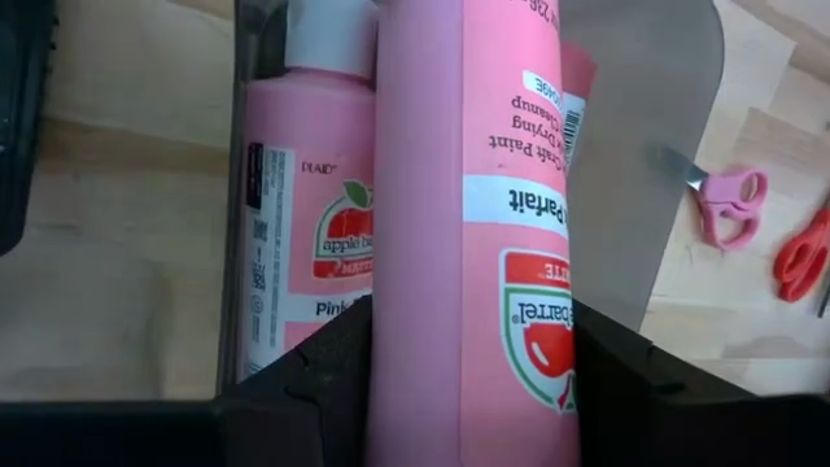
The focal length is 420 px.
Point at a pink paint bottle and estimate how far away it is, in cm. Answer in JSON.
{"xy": [467, 234], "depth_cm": 7.9}
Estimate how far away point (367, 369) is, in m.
0.088
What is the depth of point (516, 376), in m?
0.075
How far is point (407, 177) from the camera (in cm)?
8.6
